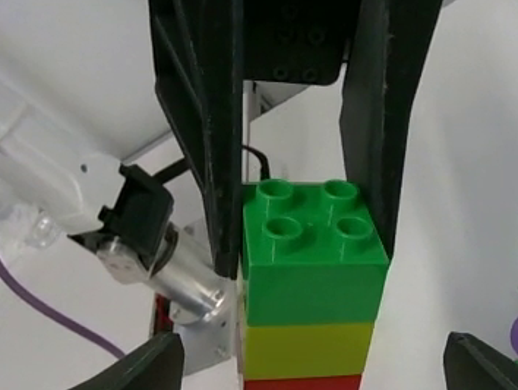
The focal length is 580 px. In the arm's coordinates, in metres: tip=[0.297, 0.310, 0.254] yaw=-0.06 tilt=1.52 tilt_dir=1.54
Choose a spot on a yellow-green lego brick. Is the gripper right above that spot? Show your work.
Yellow-green lego brick: pixel (310, 349)
Spot straight below the gripper: (313, 348)
Offset right in the image ≈ 0.002 m
Offset up in the image ≈ -0.003 m
Image right, in the arm's axes = (cos(yaw), sin(yaw)) = (cos(-0.06), sin(-0.06)) = (0.998, -0.060)
Image up, in the arm's axes = (-sin(yaw), cos(yaw)) = (0.060, 0.998)
Move = offset right × image right + offset up × image up = 0.002 × (0.998, -0.060) + (-0.003) × (0.060, 0.998) = (0.002, -0.003) m
Target = tip + move = (0.297, 0.310) + (0.002, -0.003) = (0.299, 0.307) m
Length of the move = √(0.002² + (-0.003)²) = 0.004 m
Lined up (within 0.02 m)? 0.004 < 0.02, so yes
